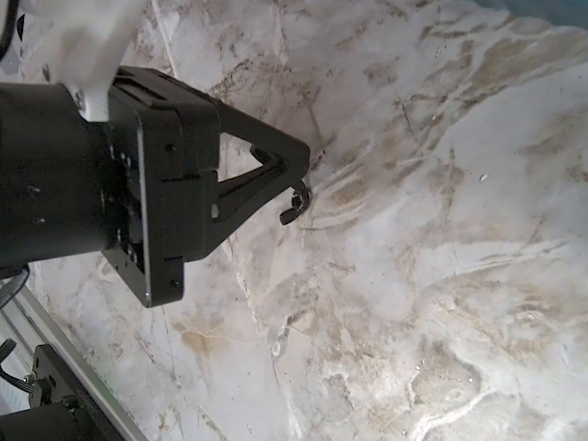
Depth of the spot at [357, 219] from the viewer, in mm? 231 mm
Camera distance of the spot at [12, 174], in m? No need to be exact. 0.16 m
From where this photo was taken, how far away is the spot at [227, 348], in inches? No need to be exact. 12 in
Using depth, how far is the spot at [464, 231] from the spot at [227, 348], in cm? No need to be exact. 17 cm
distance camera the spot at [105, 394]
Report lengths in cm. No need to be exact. 41 cm
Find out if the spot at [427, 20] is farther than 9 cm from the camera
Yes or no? Yes
